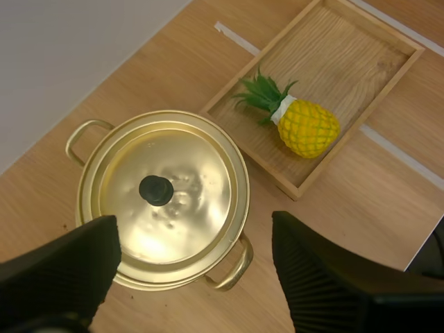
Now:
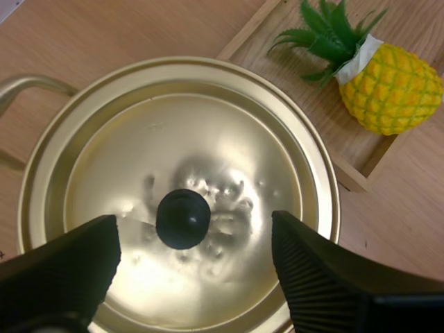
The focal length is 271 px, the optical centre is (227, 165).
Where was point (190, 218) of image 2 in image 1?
[154, 186]
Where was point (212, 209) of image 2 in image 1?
[175, 188]
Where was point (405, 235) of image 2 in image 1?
[339, 237]
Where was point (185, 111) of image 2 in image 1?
[166, 138]
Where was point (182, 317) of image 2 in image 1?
[153, 252]
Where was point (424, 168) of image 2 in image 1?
[356, 187]
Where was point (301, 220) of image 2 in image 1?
[228, 201]
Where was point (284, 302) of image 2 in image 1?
[213, 249]
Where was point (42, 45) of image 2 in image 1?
[105, 107]
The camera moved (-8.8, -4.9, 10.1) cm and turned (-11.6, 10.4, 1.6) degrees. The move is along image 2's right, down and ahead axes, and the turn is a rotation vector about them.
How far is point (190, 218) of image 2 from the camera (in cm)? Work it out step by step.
Match in image 1: (154, 186)
Lens distortion: small
With the camera's turn undone = (154, 186) rotated by (11.6, -10.4, -1.6) degrees = (97, 133)
Shift in x = 97 - 190 = -93 px
Pixels from centre = 97 - 227 = -130 px
Depth = (focal length * move right - pixels from centre * move ahead) / shift = (271 * (-8.8) - (-130) * 10.1) / (-93) = (-2384.8 - (-1313)) / (-93) = -1071.8 / (-93) = 11.5 cm
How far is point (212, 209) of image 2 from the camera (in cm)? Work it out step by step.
Match in image 1: (175, 188)
Lens distortion: small
With the camera's turn undone = (175, 188) rotated by (11.6, -10.4, -1.6) degrees = (121, 135)
Shift in x = 121 - 212 = -91 px
Pixels from centre = 121 - 227 = -106 px
Depth = (focal length * move right - pixels from centre * move ahead) / shift = (271 * (-8.8) - (-106) * 10.1) / (-91) = (-2384.8 - (-1070.6)) / (-91) = -1314.2 / (-91) = 14.4 cm
